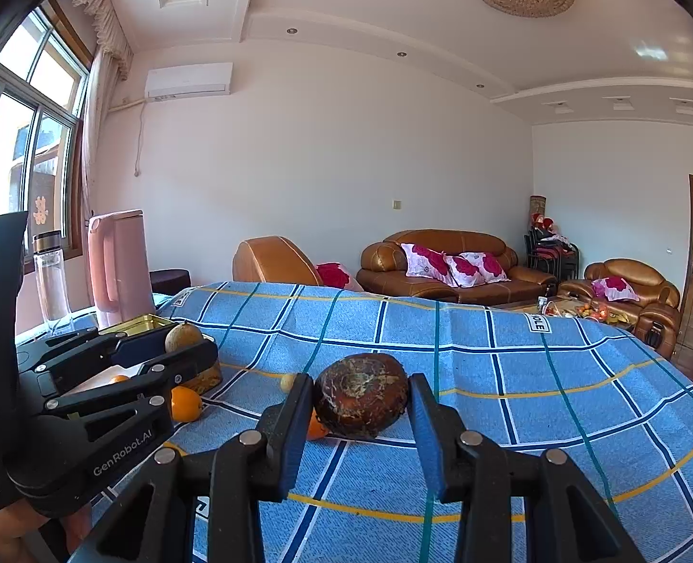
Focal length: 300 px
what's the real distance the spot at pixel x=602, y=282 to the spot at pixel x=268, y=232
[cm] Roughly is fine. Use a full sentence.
Going straight from the spot at pixel x=602, y=282 to the spot at pixel x=268, y=232 covers 342 centimeters.
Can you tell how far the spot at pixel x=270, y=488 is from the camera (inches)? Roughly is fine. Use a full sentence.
Along the camera's viewing axis, the spot at pixel x=270, y=488 is 2 inches out.
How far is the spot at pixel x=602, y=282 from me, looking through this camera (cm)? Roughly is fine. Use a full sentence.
The estimated depth of the spot at pixel x=602, y=282 from the camera is 223 centimeters.
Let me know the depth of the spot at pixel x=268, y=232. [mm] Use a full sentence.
From the viewpoint of this photo, the spot at pixel x=268, y=232 is 2510 millimeters away.
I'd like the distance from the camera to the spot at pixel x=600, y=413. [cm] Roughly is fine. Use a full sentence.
Relative to the camera, the spot at pixel x=600, y=413 sits at a depth of 19 centimeters.
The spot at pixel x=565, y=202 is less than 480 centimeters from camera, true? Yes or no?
yes
